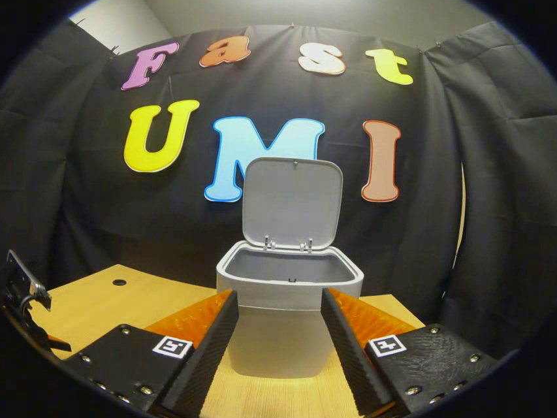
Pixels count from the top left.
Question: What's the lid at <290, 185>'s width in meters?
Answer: 0.188

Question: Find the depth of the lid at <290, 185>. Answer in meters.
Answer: 0.385

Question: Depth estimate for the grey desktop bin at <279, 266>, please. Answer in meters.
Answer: 0.407

